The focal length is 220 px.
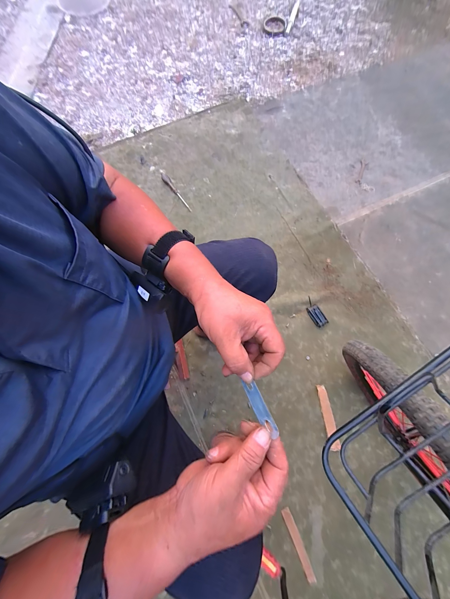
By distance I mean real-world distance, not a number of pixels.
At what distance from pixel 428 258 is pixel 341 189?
0.474 metres

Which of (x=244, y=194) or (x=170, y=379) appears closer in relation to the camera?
(x=170, y=379)

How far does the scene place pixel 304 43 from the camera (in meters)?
1.380

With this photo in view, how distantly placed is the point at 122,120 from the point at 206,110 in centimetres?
45.8

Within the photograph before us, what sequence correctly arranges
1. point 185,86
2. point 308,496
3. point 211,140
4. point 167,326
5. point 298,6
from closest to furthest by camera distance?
point 167,326 < point 308,496 < point 211,140 < point 185,86 < point 298,6

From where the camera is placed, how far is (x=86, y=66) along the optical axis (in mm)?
1320

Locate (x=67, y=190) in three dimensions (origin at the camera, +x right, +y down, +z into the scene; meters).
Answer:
(-0.161, -0.112, 0.228)

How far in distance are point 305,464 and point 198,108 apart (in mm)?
1732

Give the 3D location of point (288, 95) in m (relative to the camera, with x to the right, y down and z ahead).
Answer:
(0.350, -1.126, 1.226)

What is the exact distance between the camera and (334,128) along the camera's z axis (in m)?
1.147

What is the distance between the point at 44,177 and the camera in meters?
0.203

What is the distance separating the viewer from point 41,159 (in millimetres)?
200

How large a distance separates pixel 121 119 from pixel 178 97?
1.146 feet

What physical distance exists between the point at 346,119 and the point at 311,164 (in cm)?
35.2

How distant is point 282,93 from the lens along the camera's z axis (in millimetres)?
1246

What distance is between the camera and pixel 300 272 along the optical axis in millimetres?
930

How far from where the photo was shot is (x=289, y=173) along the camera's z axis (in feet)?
3.528

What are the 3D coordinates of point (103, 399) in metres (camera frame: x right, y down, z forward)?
(-0.137, 0.113, 0.251)

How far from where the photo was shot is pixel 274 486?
212mm

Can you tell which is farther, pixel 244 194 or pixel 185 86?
pixel 185 86

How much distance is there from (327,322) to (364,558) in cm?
73.7

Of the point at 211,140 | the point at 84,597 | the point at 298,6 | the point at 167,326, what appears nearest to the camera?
the point at 84,597

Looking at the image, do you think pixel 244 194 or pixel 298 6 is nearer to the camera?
pixel 244 194
